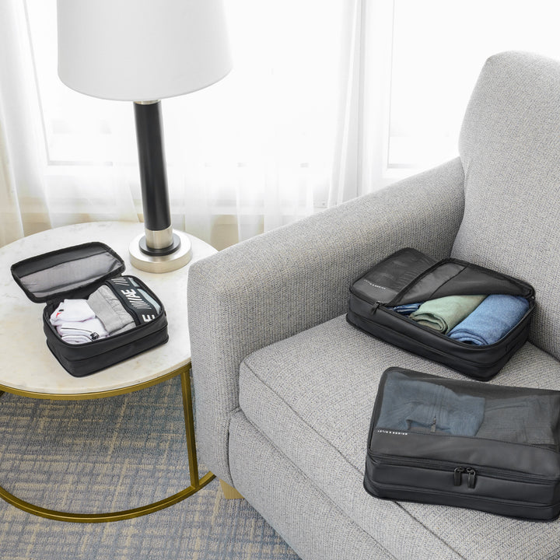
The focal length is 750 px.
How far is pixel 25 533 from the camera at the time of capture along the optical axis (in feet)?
5.31

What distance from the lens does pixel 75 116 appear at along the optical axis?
218 centimetres

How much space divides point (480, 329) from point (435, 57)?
1.03m

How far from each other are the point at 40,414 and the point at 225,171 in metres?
0.87

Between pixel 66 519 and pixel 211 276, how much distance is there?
26.1 inches

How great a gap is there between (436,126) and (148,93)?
104cm

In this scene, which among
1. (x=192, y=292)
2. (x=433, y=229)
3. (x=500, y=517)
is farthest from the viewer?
(x=433, y=229)

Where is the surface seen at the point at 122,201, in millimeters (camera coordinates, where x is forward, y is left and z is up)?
(2271, 475, 236)

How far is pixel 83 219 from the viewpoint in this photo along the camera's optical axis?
92.6 inches

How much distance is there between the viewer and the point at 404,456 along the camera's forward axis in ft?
3.76

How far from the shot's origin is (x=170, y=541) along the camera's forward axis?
160cm

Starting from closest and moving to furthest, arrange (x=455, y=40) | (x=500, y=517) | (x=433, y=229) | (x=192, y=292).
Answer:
(x=500, y=517), (x=192, y=292), (x=433, y=229), (x=455, y=40)

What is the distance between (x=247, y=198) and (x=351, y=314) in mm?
860

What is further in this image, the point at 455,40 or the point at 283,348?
the point at 455,40

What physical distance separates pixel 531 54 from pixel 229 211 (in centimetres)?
102

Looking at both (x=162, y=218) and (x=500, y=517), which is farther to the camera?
(x=162, y=218)

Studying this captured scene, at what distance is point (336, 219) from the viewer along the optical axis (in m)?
1.56

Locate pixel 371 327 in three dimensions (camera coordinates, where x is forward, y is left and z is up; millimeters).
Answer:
(1479, -180, -94)

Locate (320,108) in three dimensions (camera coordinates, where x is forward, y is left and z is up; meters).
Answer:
(2.13, -0.11, 0.49)

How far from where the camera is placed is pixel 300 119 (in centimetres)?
216

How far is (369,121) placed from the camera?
2.13 metres

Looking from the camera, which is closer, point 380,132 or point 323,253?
point 323,253

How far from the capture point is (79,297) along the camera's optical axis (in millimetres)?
1634
